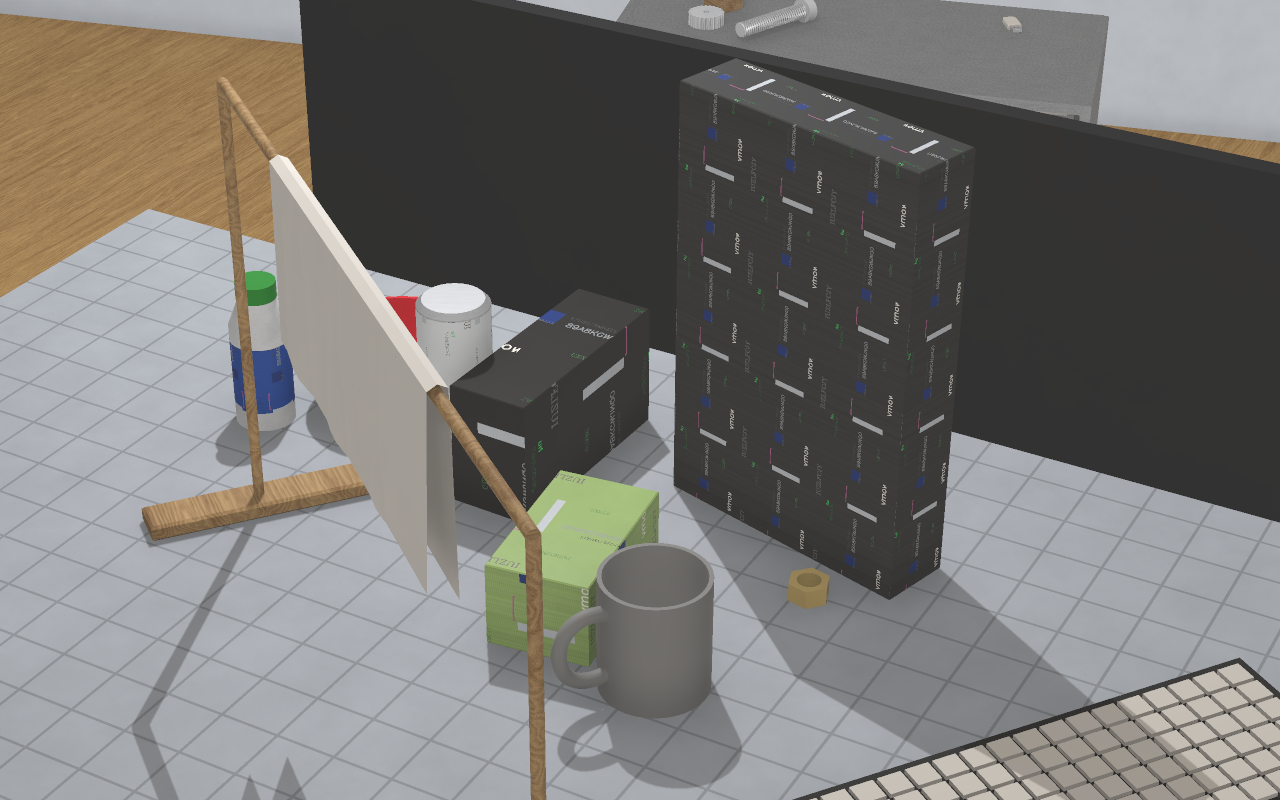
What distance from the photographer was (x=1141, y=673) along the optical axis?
152.0cm

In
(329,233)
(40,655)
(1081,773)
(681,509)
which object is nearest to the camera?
(329,233)

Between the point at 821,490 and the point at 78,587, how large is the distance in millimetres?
501

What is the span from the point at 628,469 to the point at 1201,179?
20.30 inches

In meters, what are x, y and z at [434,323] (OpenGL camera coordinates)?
(-0.142, 0.053, -1.649)

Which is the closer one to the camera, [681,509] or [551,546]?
[551,546]

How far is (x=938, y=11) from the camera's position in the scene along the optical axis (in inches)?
121.83

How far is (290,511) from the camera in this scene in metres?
1.675

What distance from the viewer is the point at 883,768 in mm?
1438

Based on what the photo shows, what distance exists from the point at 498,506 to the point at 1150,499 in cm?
46.3

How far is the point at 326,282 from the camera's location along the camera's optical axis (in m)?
1.326

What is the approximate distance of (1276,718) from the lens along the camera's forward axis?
1456 mm

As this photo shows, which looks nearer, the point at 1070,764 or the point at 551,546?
the point at 1070,764

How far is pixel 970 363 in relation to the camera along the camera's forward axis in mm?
2041

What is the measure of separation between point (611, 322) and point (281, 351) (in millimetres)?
243

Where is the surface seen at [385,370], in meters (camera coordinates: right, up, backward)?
(-0.132, 0.015, -1.240)

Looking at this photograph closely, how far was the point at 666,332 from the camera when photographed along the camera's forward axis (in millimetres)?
2190

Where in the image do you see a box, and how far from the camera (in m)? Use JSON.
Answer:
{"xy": [554, 398], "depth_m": 1.647}
